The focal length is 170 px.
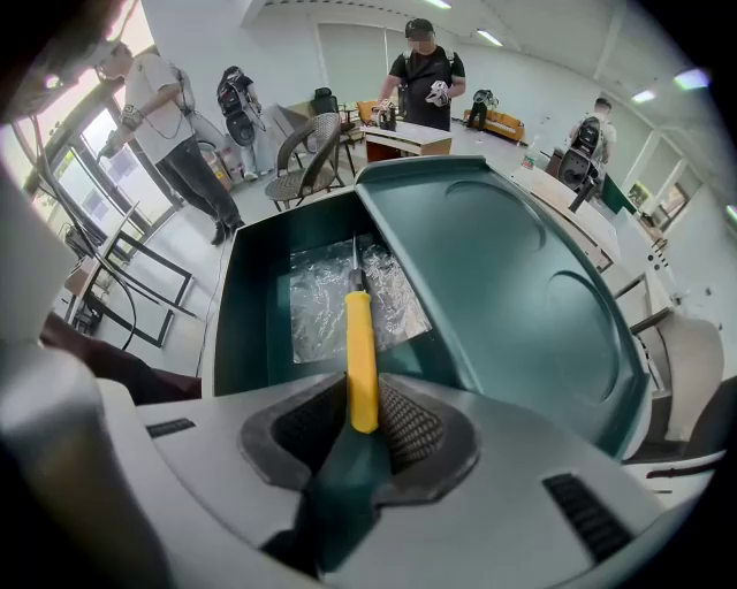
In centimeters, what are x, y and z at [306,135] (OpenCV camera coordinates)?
(-38.4, -98.2, 85.0)

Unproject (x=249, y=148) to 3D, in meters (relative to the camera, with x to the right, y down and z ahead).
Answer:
(-1.572, -1.875, 1.653)

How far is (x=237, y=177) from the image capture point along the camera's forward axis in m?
2.02

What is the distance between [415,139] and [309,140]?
2.402 feet

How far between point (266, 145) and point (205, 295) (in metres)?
2.12

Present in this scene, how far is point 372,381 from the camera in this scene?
95mm

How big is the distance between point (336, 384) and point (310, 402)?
17 mm

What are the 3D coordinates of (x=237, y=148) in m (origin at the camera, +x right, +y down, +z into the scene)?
(-1.796, -1.952, 1.657)

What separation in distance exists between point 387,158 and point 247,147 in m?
1.89

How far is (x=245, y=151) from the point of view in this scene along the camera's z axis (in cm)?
164.7

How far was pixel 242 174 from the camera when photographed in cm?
191.8

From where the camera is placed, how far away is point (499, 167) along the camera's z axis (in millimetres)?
2196

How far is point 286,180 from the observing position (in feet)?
3.03

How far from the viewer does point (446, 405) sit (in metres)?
0.07

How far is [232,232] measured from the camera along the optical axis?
4.284ft

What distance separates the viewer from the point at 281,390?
0.07 metres
